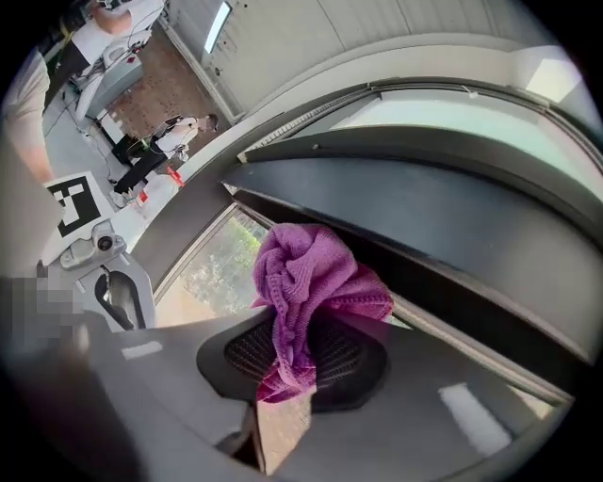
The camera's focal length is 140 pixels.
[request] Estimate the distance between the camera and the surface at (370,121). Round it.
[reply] 33 centimeters
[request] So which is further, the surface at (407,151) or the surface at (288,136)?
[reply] the surface at (288,136)
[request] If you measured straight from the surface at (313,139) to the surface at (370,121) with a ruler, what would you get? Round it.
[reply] 36 centimeters
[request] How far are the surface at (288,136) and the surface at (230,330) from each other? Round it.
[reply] 42 centimeters
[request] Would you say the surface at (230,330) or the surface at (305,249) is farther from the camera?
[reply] the surface at (305,249)
